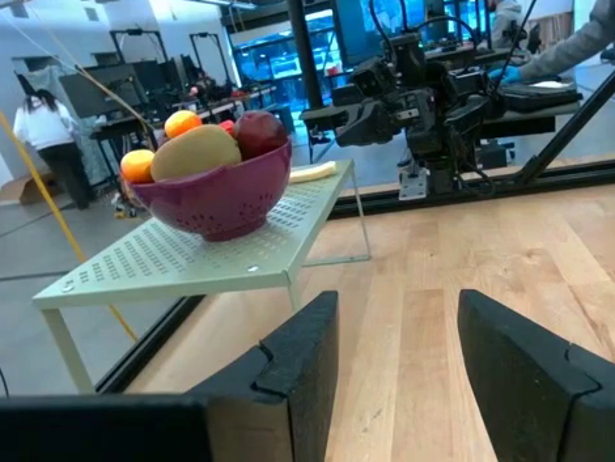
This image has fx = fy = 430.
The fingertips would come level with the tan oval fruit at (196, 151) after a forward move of 0.229 m.
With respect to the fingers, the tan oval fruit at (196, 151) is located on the left.
